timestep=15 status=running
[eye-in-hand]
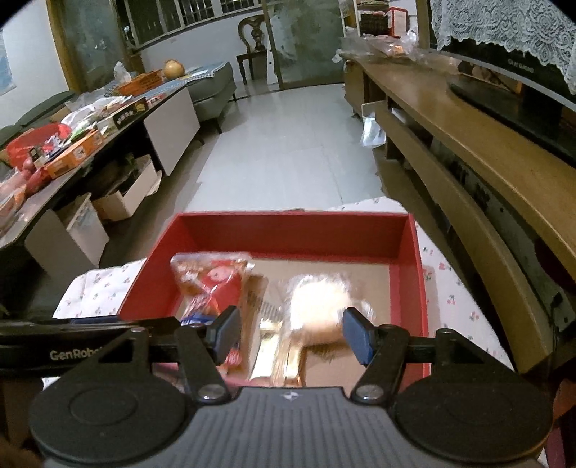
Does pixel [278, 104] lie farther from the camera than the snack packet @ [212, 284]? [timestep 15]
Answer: yes
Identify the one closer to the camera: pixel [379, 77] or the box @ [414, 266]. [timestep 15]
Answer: the box @ [414, 266]
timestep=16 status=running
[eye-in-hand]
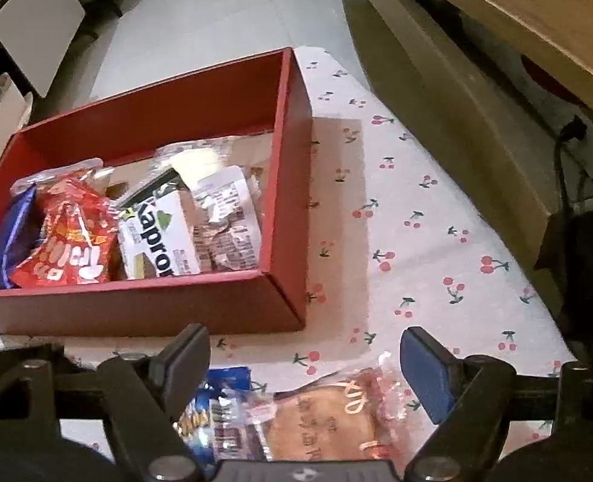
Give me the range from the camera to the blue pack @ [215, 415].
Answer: 0.22 metres
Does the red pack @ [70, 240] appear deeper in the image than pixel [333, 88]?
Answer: no
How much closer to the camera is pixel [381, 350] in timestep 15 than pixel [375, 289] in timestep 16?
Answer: 0.19 metres
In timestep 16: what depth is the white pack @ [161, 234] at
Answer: 0.27 metres
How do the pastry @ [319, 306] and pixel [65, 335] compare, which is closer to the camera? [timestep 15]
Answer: pixel [65, 335]
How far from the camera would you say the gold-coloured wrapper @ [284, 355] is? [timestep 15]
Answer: 0.24 metres
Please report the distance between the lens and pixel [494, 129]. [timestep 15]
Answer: 0.29 metres
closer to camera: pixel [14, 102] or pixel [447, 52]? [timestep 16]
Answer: pixel [447, 52]
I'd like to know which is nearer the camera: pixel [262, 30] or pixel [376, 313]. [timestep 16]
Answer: pixel [376, 313]
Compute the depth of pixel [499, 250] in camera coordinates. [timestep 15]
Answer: 0.24 metres
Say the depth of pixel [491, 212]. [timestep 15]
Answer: 0.29 metres
